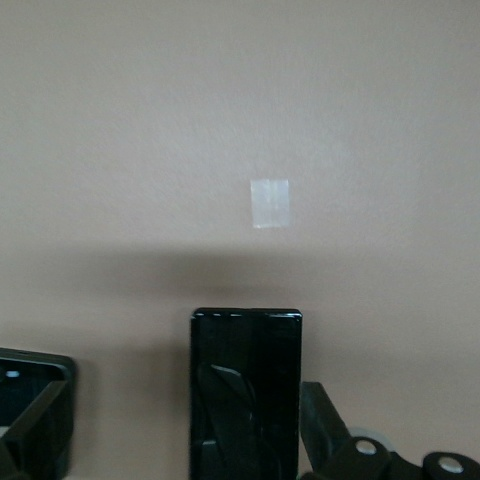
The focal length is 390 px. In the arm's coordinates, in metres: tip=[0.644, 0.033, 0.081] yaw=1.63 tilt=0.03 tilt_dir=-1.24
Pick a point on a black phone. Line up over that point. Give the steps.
Black phone: at (244, 349)
Spot straight below the gripper: (197, 336)
Error right in the picture: about 0.028 m
Error up in the picture: about -0.008 m
Picture right, in the arm's axes = (cos(yaw), sin(yaw)) = (cos(1.63), sin(1.63)) = (-0.059, 0.998)
Picture up, in the arm's axes = (-sin(yaw), cos(yaw)) = (-0.998, -0.059)
Move = error right * picture right + error up * picture up = 0.028 * (-0.059, 0.998) + (-0.008) * (-0.998, -0.059) = (0.006, 0.028) m
New position = tip + move = (0.644, 0.033) + (0.006, 0.028) = (0.650, 0.061) m
Distance to move = sqrt(0.006^2 + 0.028^2) = 0.029 m
Lined up before the move (within 0.02 m)? 0.029 >= 0.02, so no
